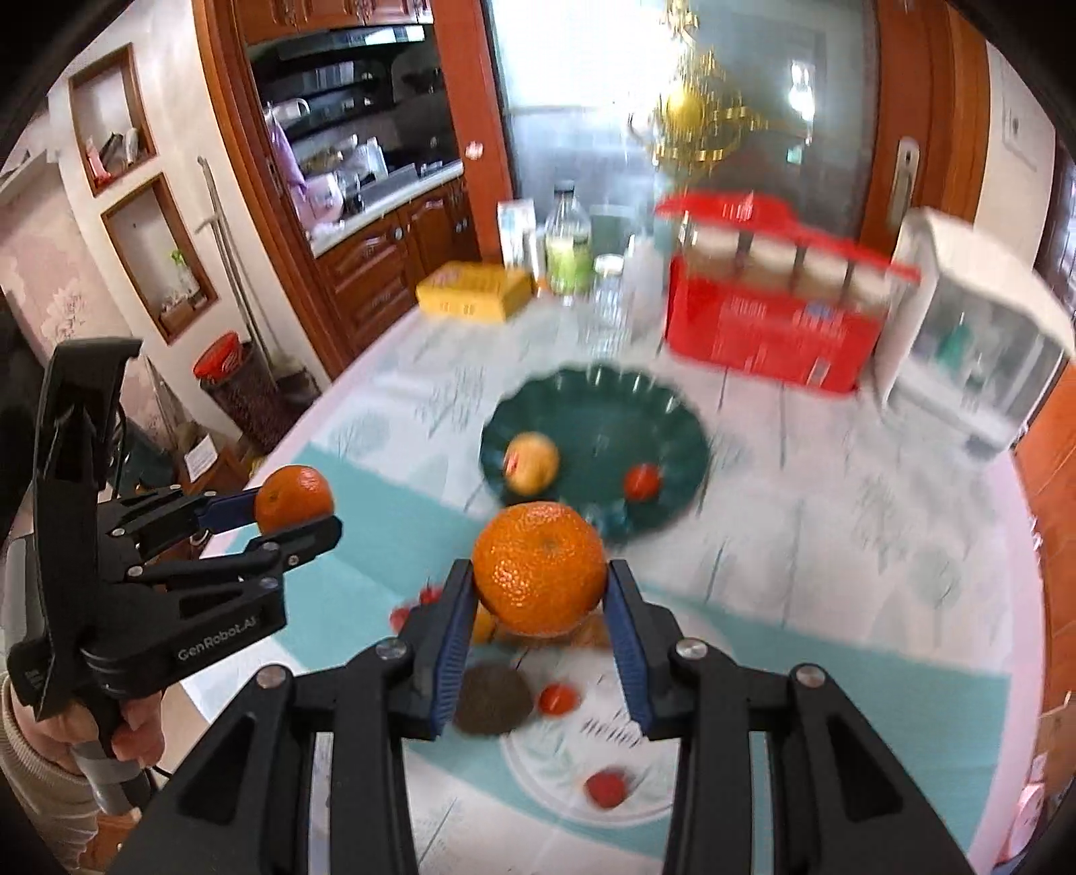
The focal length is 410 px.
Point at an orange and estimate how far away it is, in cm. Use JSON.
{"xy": [539, 557], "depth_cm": 10.7}
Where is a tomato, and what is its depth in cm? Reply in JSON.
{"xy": [644, 478], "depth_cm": 38.6}
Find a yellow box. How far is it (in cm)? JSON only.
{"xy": [483, 293], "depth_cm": 61.2}
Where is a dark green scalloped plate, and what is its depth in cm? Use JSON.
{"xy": [610, 421], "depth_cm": 46.6}
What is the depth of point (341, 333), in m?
1.273
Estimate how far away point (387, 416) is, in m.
0.526
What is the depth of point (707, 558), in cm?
35.8
